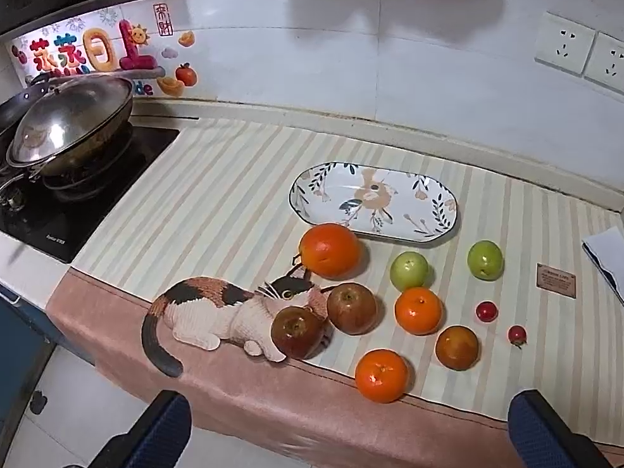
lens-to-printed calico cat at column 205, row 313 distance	530 mm
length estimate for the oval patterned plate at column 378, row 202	280 mm
